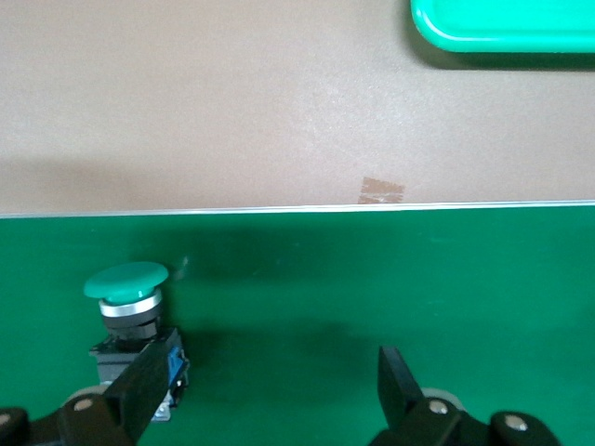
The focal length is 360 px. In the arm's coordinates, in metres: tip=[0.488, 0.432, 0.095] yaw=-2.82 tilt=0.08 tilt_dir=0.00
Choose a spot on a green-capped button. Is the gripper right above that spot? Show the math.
Green-capped button: pixel (125, 283)
Spot straight below the gripper: (283, 330)
Gap right in the picture ≈ -0.078 m
Gap up in the picture ≈ 0.029 m
Picture right, in the arm's axes = (cos(yaw), sin(yaw)) = (cos(-2.82), sin(-2.82)) = (-0.949, -0.316)
Picture up, in the arm's axes = (-sin(yaw), cos(yaw)) = (0.316, -0.949)
Move = gap right · picture right + gap up · picture up = -0.078 · (-0.949, -0.316) + 0.029 · (0.316, -0.949) = (0.083, -0.003) m
Target = tip + move = (0.488, 0.432) + (0.083, -0.003) = (0.571, 0.429) m
Distance to move = √(0.083² + (-0.003)²) = 0.083 m
Lined up (within 0.02 m)? 0.083 ≥ 0.02, so no
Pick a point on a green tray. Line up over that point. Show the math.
Green tray: pixel (457, 25)
Spot straight below the gripper: (283, 330)
Gap right in the picture ≈ 0.109 m
Gap up in the picture ≈ 0.182 m
Picture right, in the arm's axes = (cos(yaw), sin(yaw)) = (cos(-2.82), sin(-2.82)) = (-0.949, -0.316)
Picture up, in the arm's axes = (-sin(yaw), cos(yaw)) = (0.316, -0.949)
Move = gap right · picture right + gap up · picture up = 0.109 · (-0.949, -0.316) + 0.182 · (0.316, -0.949) = (-0.046, -0.207) m
Target = tip + move = (0.488, 0.432) + (-0.046, -0.207) = (0.442, 0.225) m
Distance to move = √((-0.046)² + (-0.207)²) = 0.212 m
Lined up before moving (within 0.02 m)? 0.212 ≥ 0.02, so no
